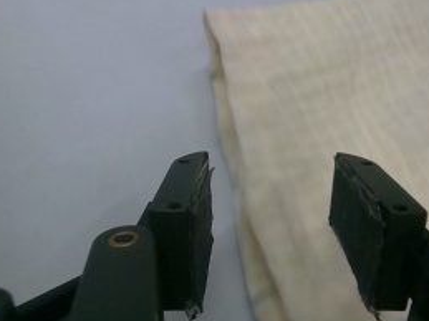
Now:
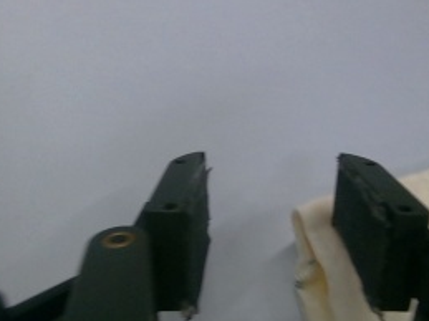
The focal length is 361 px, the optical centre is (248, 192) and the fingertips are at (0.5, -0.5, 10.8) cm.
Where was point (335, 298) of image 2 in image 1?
[227, 59]
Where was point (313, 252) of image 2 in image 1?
[212, 31]
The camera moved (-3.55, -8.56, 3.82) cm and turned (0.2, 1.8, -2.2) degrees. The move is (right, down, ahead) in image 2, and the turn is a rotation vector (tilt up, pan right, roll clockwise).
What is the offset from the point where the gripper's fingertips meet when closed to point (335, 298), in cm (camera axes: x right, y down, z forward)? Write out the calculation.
Same point in image 1: (227, 59)
Lens distortion: small
Corrected for the turn = (227, 59) rotated by (-0.2, -1.8, 2.2) degrees = (221, 59)
Parallax in y = 59 - 298 = -239 px
Pixels from centre = 59 - 192 = -133 px
Depth = (focal length × move down - pixels from centre × move ahead) / parallax = (361 × (-8.56) - (-133) × 3.82) / (-239) = (-3090.16 - (-508.06)) / (-239) = -2582.1 / (-239) = 10.8 cm
Right of the camera = (x - centre x) × depth / focal length = (335 - 248) × 10.8 / 361 = 2.6 cm
Down from the camera = (y - centre y) × depth / focal length = (298 - 192) × 10.8 / 361 = 3.2 cm
Offset = (right, down, depth) - fingertips = (2.6, 3.2, 10.8) - (0.5, -0.5, 10.8) = (2.1, 3.7, 0.0) cm
Would closing now pinch that exact spot? no
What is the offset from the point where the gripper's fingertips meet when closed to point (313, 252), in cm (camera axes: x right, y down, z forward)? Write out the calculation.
Same point in image 1: (212, 31)
Lens distortion: small
Corrected for the turn = (212, 31) rotated by (-0.2, -1.8, 2.2) degrees = (207, 30)
Parallax in y = 30 - 252 = -222 px
Pixels from centre = 30 - 192 = -162 px
Depth = (focal length × move down - pixels from centre × move ahead) / parallax = (361 × (-8.56) - (-162) × 3.82) / (-222) = (-3090.16 - (-618.84)) / (-222) = -2471.32 / (-222) = 11.1 cm
Right of the camera = (x - centre x) × depth / focal length = (313 - 248) × 11.1 / 361 = 2.0 cm
Down from the camera = (y - centre y) × depth / focal length = (252 - 192) × 11.1 / 361 = 1.8 cm
Offset = (right, down, depth) - fingertips = (2.0, 1.8, 11.1) - (0.5, -0.5, 10.8) = (1.5, 2.3, 0.3) cm
Would closing now pinch that exact spot? no
